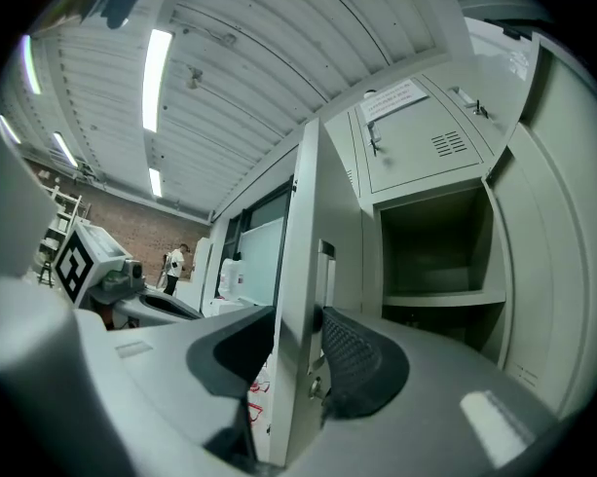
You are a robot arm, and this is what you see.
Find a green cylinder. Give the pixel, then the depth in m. Green cylinder not found
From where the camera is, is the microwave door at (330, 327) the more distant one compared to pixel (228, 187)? Microwave door not found
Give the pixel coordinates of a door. (303, 211)
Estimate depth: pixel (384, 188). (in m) 0.30
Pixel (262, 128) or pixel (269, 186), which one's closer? pixel (262, 128)
